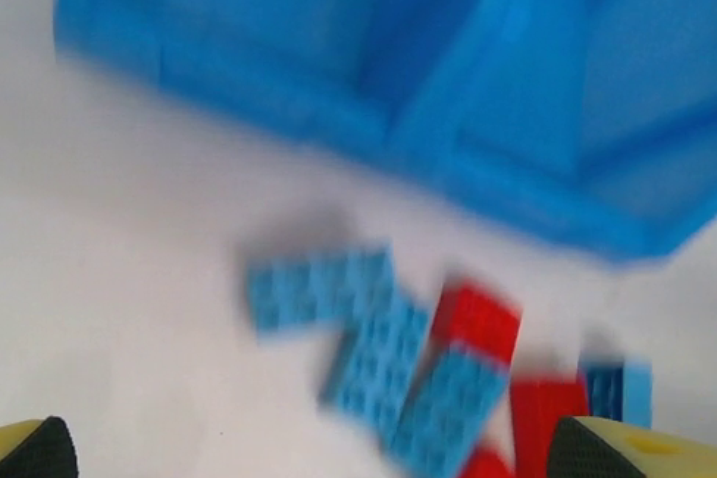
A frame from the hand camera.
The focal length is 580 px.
the red lego near x=470, y=316 forward offset from the jaw tips along the gripper's pointing direction ... 6.7 in
the light blue brick near x=441, y=424 forward offset from the jaw tips along the gripper's pointing direction ... 5.0 in
the blue bin near x=539, y=49 forward offset from the jaw tips along the gripper's pointing direction ... 12.4 in
gripper-frame up/down to the blue bin near x=539, y=49 ... 0.7 in up
the red lego near x=470, y=316 left/right of gripper ... right
